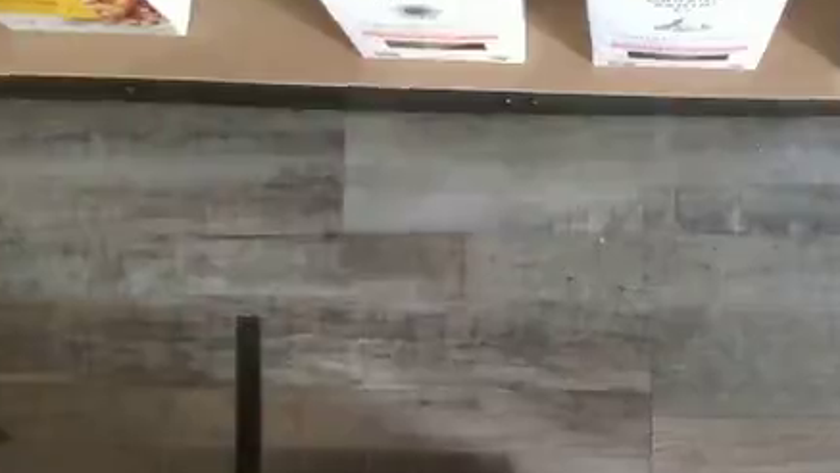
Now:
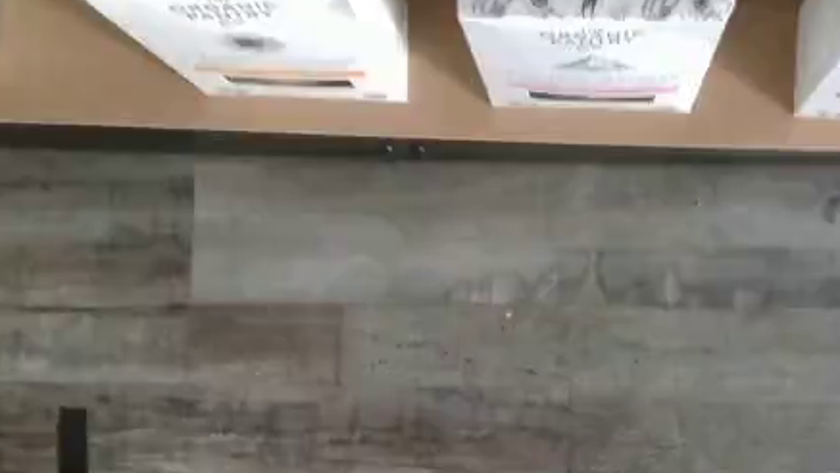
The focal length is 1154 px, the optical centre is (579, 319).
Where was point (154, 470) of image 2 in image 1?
[314, 367]
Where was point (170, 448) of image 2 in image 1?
[327, 350]
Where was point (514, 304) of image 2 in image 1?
[606, 232]
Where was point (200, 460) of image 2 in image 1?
[351, 360]
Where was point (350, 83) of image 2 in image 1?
[484, 46]
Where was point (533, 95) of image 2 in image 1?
[630, 54]
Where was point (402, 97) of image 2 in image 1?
[521, 58]
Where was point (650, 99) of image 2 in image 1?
[725, 57]
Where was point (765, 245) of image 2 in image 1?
[816, 182]
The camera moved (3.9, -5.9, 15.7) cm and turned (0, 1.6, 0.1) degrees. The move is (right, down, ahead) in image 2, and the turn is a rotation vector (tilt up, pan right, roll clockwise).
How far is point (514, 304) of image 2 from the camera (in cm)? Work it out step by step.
Match in image 1: (606, 232)
Lens distortion: small
Without the rotation = (606, 232) rotated by (0, -1.6, -0.1) degrees = (574, 232)
Disparity in y = 232 - 304 = -72 px
Pixels from centre = 232 - 319 = -87 px
Depth = (focal length × move down - pixels from centre × move ahead) / disparity = (1154 × (-5.9) - (-87) × 15.7) / (-72) = (-6808.6 - (-1365.9)) / (-72) = -5442.7 / (-72) = 75.6 cm
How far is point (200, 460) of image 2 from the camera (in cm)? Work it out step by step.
Match in image 1: (351, 360)
Lens distortion: small
Without the rotation = (351, 360) rotated by (0, -1.6, -0.1) degrees = (317, 361)
Disparity in x = 317 - 200 = 117 px
Pixels from centre = 317 - 579 = -262 px
Depth = (focal length × move right - pixels from centre × move ahead) / disparity = (1154 × 3.9 - (-262) × 15.7) / 117 = (4500.6 - (-4113.4)) / 117 = 8614 / 117 = 73.6 cm
